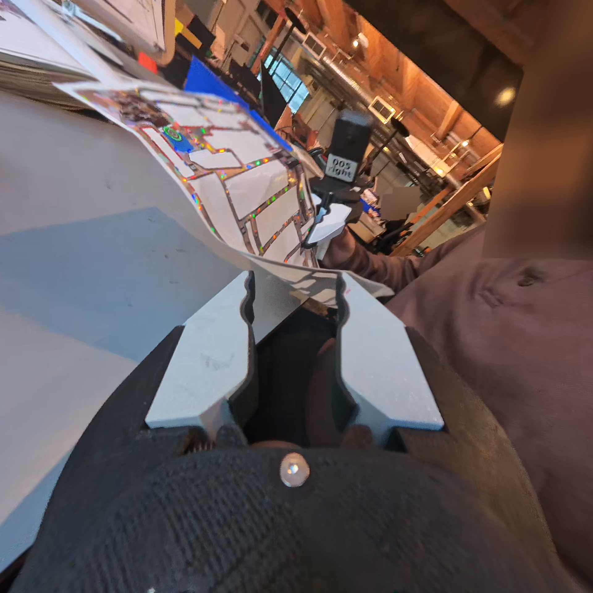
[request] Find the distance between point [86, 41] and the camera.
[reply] Roughly 45.0 cm.
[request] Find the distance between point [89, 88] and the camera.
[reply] Roughly 12.1 cm.
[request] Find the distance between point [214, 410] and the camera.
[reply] Roughly 6.5 cm.
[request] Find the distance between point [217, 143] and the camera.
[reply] Roughly 14.5 cm.
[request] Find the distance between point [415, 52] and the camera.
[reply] Roughly 324.2 cm.
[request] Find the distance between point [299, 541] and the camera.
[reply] Roughly 4.1 cm.
